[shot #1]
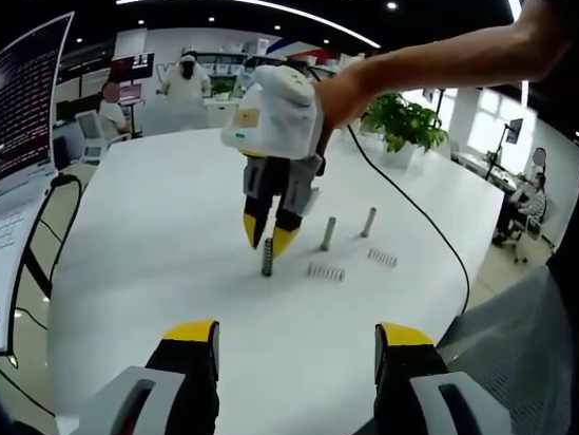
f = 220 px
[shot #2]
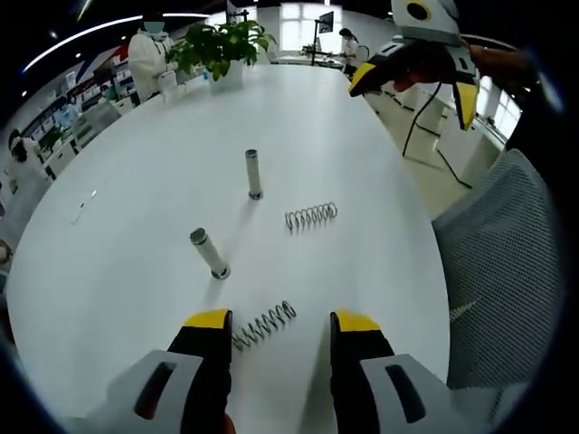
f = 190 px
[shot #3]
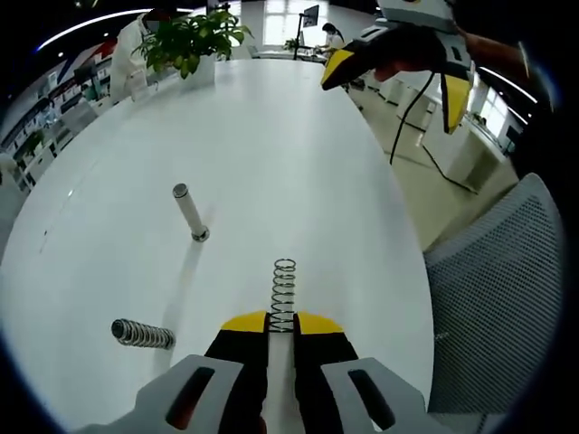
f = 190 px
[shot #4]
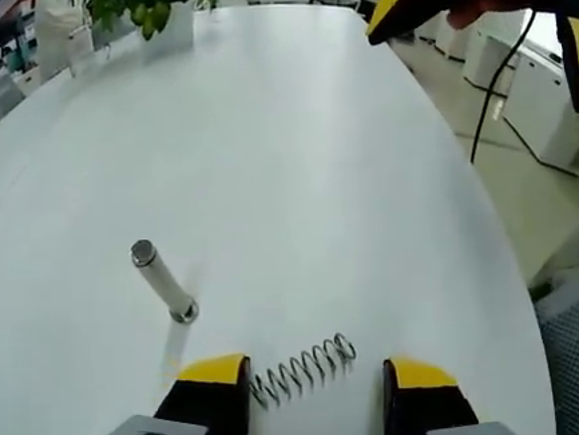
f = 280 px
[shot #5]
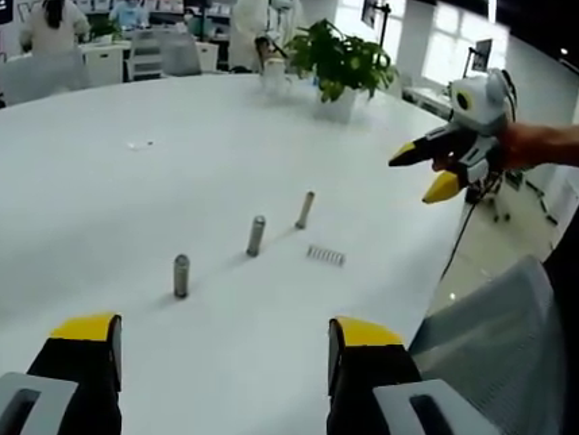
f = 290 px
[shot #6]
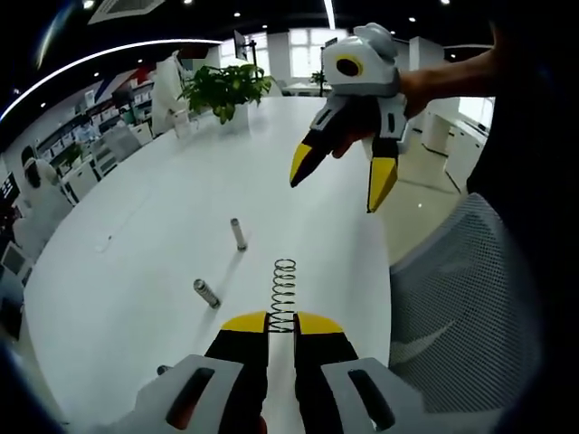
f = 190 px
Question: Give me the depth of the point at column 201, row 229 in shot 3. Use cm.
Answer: 15.6

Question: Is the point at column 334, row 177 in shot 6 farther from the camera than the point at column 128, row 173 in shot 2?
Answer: Yes.

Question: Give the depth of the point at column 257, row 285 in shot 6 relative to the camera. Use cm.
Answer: 24.9

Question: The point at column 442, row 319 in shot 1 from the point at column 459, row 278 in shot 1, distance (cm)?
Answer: 12.7

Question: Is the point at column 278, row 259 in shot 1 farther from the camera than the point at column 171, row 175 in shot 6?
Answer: No.

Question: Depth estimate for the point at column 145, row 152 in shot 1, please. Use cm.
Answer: 67.7

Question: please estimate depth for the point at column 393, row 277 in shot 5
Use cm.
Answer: 38.7

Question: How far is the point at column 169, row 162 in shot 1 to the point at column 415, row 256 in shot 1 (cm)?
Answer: 69.1

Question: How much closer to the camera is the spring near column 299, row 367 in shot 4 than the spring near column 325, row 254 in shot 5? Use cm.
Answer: 27.1

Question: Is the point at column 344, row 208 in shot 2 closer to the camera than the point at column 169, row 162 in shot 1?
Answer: Yes.

